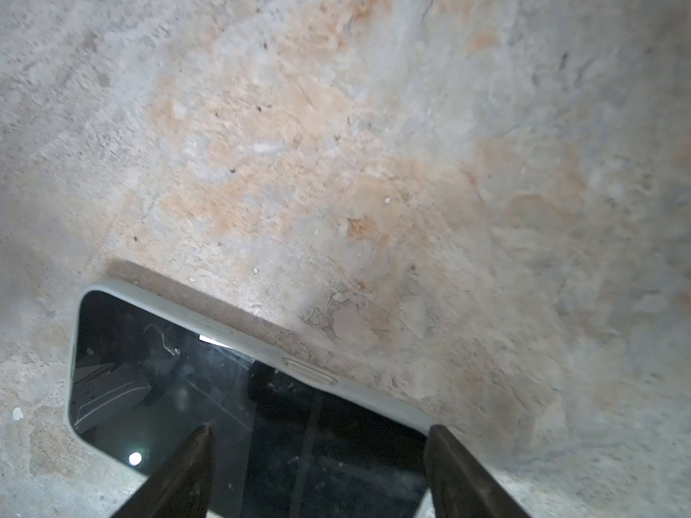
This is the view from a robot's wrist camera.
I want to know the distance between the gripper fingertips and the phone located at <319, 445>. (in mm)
15 millimeters
